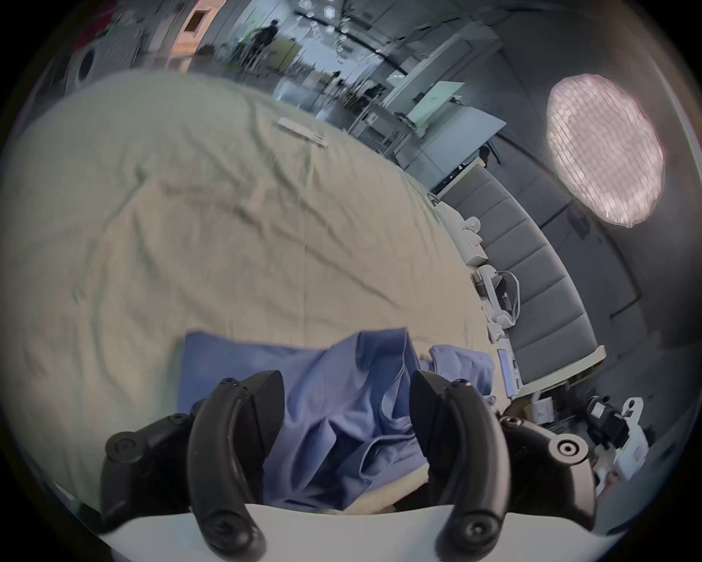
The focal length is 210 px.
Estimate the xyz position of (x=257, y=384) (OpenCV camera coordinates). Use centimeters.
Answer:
(-4.3, 4.7, 8.2)

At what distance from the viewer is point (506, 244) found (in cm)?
76.5

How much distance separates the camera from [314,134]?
51.2 centimetres

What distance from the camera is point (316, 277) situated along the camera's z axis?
0.791ft

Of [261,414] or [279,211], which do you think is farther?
[279,211]

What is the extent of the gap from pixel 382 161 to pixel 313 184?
24.44 inches

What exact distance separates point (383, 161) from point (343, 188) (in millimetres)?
566

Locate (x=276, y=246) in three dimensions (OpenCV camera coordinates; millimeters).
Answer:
(-86, -40, 226)

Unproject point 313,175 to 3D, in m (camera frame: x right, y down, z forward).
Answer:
(-0.074, -0.210, 0.372)

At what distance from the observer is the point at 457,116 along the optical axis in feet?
8.183

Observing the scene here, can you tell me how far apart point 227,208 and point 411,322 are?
0.303 metres

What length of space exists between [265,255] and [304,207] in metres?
0.122

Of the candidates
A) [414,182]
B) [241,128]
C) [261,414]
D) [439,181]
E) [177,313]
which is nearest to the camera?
[261,414]

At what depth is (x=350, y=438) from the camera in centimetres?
14.3

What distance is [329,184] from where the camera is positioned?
0.389m

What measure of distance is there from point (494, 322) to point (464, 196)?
746 millimetres

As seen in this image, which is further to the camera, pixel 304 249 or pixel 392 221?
pixel 392 221

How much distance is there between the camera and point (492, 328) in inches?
20.69

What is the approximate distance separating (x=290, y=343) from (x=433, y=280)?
0.367 meters

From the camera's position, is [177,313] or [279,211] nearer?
[177,313]

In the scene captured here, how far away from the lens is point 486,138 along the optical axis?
190.7 cm

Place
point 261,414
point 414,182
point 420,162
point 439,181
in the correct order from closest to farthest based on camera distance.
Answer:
point 261,414
point 414,182
point 439,181
point 420,162

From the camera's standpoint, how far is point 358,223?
0.371 meters
